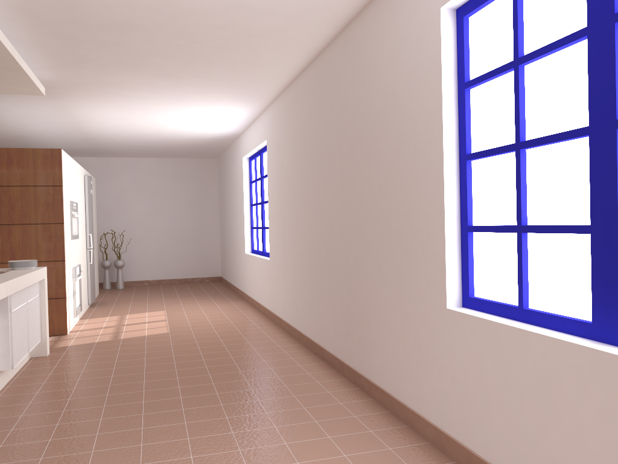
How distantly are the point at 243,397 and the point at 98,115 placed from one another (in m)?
4.40

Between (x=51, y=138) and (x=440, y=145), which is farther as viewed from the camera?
(x=51, y=138)

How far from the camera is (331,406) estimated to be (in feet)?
10.9

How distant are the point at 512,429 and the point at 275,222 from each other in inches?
165

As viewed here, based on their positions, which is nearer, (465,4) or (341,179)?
(465,4)

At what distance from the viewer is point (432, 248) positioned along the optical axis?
8.81ft

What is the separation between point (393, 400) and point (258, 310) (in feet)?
13.5

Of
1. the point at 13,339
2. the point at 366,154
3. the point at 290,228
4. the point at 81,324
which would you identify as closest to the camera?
the point at 366,154

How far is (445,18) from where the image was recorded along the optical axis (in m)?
2.55

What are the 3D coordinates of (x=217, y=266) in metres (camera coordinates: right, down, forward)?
(-1.86, 0.69, 10.89)

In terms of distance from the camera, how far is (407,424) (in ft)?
9.77

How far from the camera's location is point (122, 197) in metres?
10.4

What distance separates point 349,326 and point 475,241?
4.87 feet

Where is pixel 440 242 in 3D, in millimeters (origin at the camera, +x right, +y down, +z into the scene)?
(642, 51, 2604)

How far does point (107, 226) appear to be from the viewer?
33.8 ft

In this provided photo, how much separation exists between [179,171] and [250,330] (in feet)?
18.8

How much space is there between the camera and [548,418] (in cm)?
193

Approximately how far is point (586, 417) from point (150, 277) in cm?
965

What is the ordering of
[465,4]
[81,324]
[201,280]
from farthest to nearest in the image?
1. [201,280]
2. [81,324]
3. [465,4]

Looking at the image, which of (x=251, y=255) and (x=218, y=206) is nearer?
(x=251, y=255)

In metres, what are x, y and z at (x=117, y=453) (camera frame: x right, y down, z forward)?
(-0.96, 1.11, 2.70)

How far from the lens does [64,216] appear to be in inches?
228

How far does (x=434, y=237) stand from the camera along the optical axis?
8.74 ft
